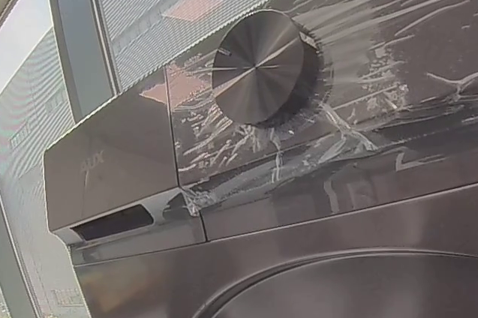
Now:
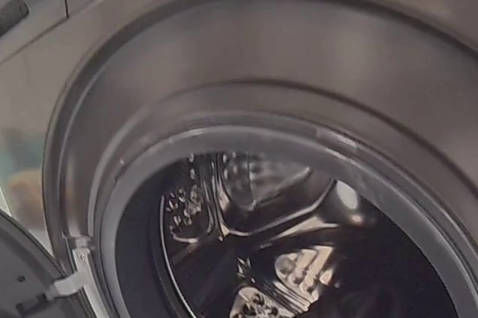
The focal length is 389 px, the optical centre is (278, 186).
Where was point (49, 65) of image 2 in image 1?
[179, 277]
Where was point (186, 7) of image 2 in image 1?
[358, 259]
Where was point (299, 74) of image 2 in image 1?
out of view
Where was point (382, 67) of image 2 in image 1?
out of view
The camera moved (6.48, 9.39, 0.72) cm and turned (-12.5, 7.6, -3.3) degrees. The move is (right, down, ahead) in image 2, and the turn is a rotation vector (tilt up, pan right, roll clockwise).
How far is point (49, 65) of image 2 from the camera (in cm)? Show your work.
Match in image 1: (179, 277)
Lens distortion: too large to triangulate
Depth by eye ≈ 26.4 cm
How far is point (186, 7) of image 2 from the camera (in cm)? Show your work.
Match in image 1: (358, 259)
Lens distortion: too large to triangulate
Depth by eye ≈ 20.1 cm
